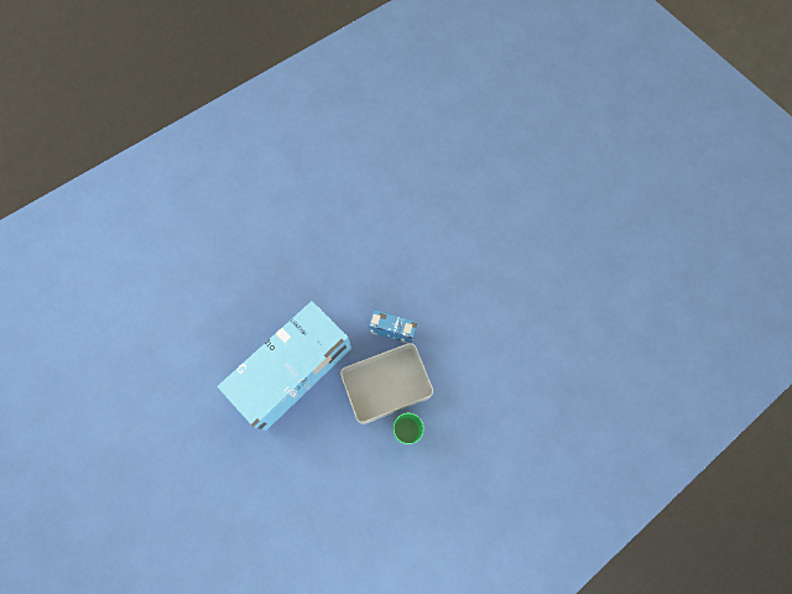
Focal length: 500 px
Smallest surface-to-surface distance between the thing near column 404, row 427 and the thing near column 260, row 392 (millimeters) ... 146
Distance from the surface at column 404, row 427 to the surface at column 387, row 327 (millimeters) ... 174
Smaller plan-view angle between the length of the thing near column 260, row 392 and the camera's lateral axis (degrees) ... 45
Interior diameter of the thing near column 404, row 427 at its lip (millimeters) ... 46
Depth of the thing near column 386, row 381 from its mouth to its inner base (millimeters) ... 38
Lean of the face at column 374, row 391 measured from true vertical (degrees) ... 90
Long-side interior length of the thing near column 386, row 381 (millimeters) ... 133
